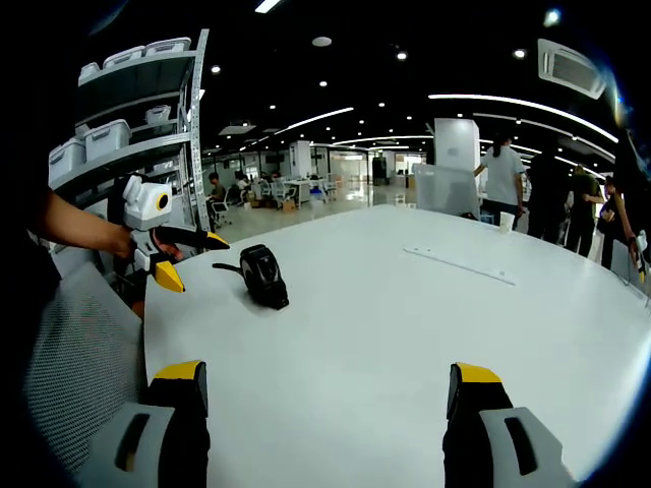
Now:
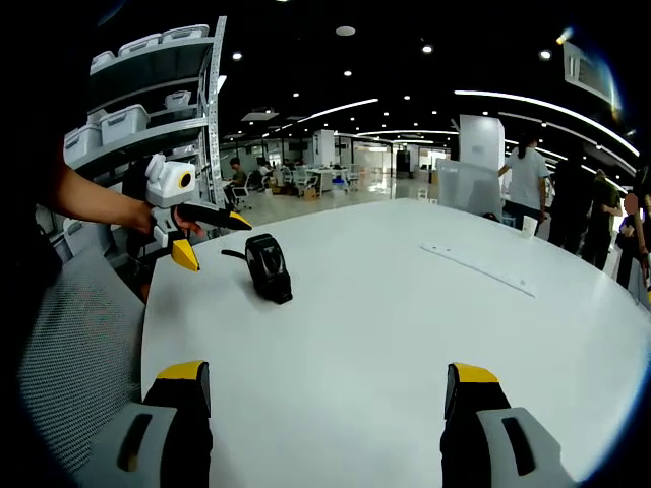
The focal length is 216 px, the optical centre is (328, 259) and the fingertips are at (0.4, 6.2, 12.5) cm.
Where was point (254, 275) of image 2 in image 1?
[250, 284]
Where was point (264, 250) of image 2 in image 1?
[260, 260]
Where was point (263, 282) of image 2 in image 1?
[261, 289]
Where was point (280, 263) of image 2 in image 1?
[275, 272]
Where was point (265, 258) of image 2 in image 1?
[262, 267]
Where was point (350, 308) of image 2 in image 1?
[343, 310]
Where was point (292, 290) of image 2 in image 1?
[288, 296]
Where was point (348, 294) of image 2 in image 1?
[340, 297]
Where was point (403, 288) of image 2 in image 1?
[391, 287]
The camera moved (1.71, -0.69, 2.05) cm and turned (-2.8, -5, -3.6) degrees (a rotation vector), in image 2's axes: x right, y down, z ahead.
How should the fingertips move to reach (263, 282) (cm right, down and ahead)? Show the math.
Same point in image 1: (261, 289)
Lens distortion: too large to triangulate
Depth by eye ≈ 30.3 cm
Right of the camera ≈ -9.4 cm
Down from the camera ≈ 3.3 cm
Offset = (right, down, depth) − fingertips = (-9.4, 3.3, 30.3) − (0.4, 6.2, 12.5) = (-9.8, -2.9, 17.8) cm
If I closed now, would that point be between the fingertips? no
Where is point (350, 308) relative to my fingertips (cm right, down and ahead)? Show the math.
Same point in image 1: (343, 310)
Lens distortion: small
Without the rotation = (343, 310) rotated by (2.8, 5, 3.6) degrees = (359, 301)
Shift in x = 359 − 350 = 9 px, too small to triangulate
Depth by eye ≈ 28.6 cm
Right of the camera ≈ 3.0 cm
Down from the camera ≈ 6.7 cm
Offset = (right, down, depth) − fingertips = (3.0, 6.7, 28.6) − (0.4, 6.2, 12.5) = (2.6, 0.5, 16.1) cm
If I closed now, would that point be between the fingertips? no
